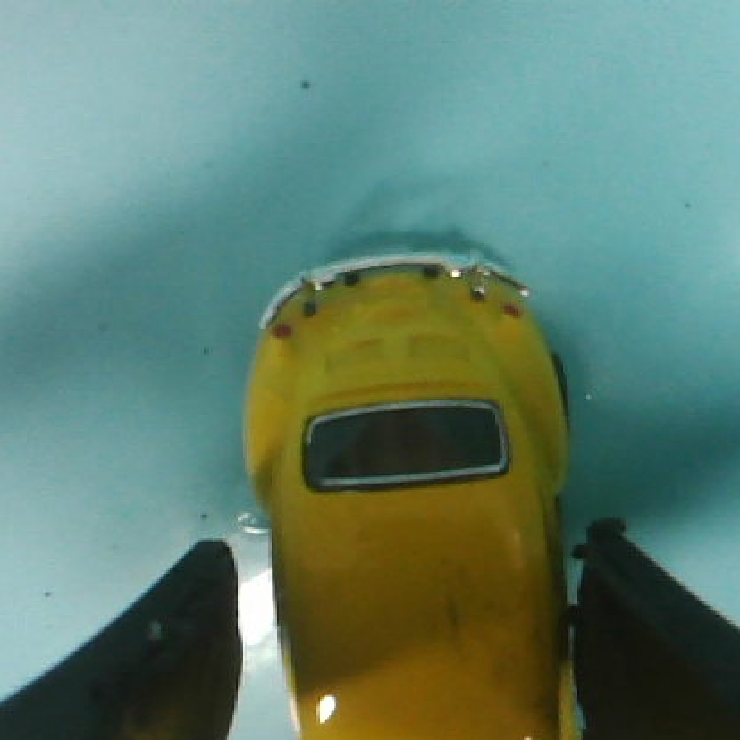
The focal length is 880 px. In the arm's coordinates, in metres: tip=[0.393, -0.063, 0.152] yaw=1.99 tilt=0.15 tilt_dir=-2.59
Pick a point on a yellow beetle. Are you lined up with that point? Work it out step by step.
Yellow beetle: pixel (408, 438)
Where the gripper would land: (396, 643)
Gap right in the image: about 0.001 m
Gap up in the image: about 0.028 m
Image right, in the arm's axes = (cos(yaw), sin(yaw)) = (cos(1.99), sin(1.99)) = (-0.407, 0.913)
Image up, in the arm's axes = (-sin(yaw), cos(yaw)) = (-0.913, -0.407)
Move = gap right * image right + gap up * image up = 0.001 * (-0.407, 0.913) + 0.028 * (-0.913, -0.407) = (-0.026, -0.010) m
New position = tip + move = (0.393, -0.063) + (-0.026, -0.010) = (0.367, -0.073) m
Distance to move = sqrt((-0.026)^2 + (-0.010)^2) = 0.028 m
Lined up (within 0.02 m)? 0.028 >= 0.02, so no
